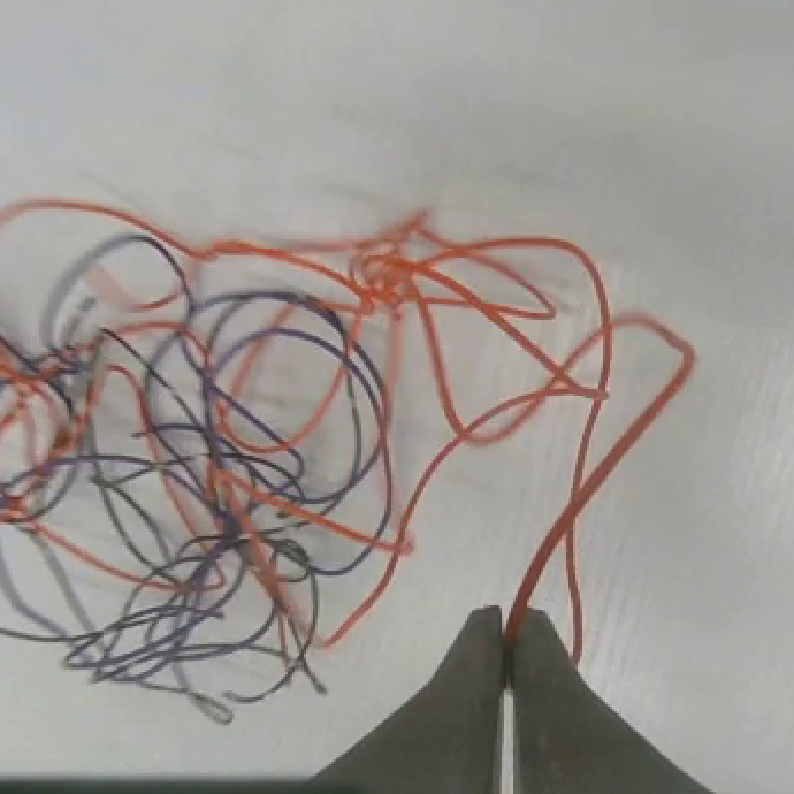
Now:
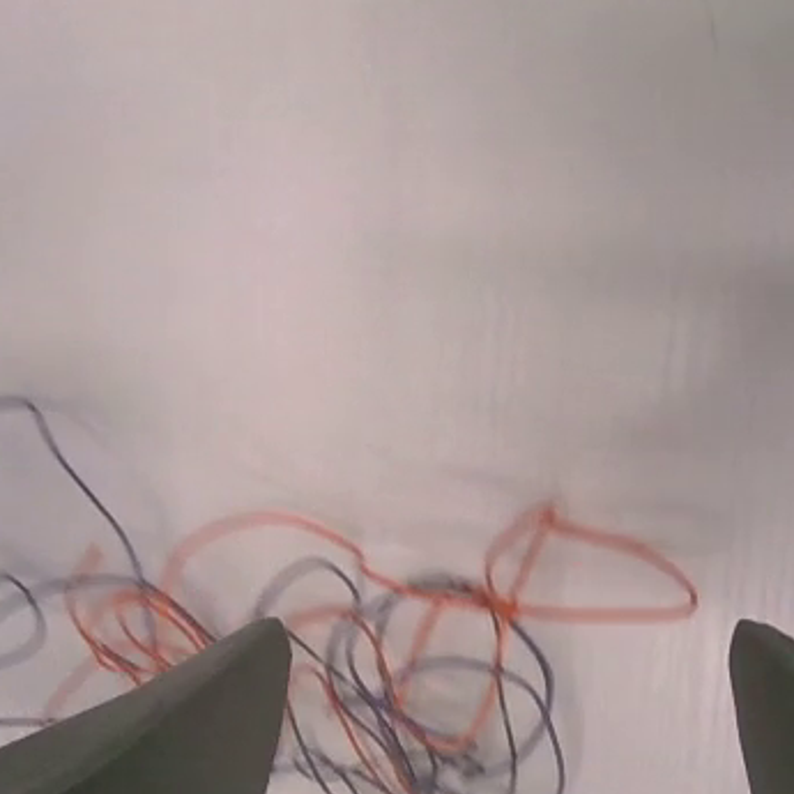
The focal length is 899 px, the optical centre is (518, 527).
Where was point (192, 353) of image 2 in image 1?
[35, 6]
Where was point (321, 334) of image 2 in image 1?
[192, 5]
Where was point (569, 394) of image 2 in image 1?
[450, 105]
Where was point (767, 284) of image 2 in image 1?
[659, 17]
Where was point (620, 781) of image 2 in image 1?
[444, 522]
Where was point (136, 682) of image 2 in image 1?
out of view
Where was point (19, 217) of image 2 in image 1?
out of view
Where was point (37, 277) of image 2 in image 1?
out of view
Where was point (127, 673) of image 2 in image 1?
out of view
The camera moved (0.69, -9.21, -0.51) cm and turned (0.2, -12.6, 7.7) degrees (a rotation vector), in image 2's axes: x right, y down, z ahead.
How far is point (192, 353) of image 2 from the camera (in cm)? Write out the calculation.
Same point in image 1: (35, 6)
Lens distortion: too large to triangulate
Depth by eye: about 34.4 cm
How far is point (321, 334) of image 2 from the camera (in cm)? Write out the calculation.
Same point in image 1: (192, 5)
Lens distortion: small
Without the rotation = (192, 5) rotated by (-0.2, 12.6, -7.7) degrees = (341, 73)
Disparity in y = 73 - 334 = -261 px
Pixels from centre = 73 - 527 = -454 px
Depth = (focal length * move down - pixels from centre * move ahead) / disparity = (899 * (-9.21) - (-454) * (-0.51)) / (-261) = (-8279.79 - 231.54) / (-261) = -8511.33 / (-261) = 32.6 cm
